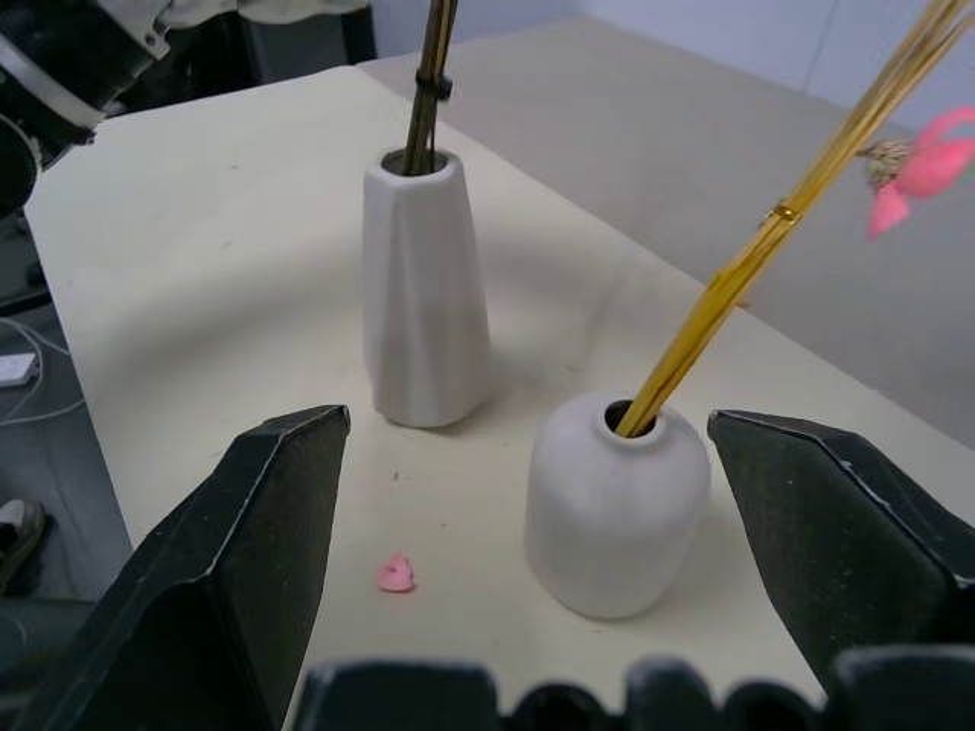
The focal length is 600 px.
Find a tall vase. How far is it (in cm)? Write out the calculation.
Pixel: (428, 343)
Opposite edges: (365, 290), (482, 288)
Apparent span = √((482 − 365)² + (290 − 288)²) = 117 px
True span ≈ 5.7 cm
Distance = focal length × true span ÷ apparent span = 600 × 5.7 ÷ 117 = 29.2 cm
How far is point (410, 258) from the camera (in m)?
0.268
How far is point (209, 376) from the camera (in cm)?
36.4
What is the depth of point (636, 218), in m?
0.503
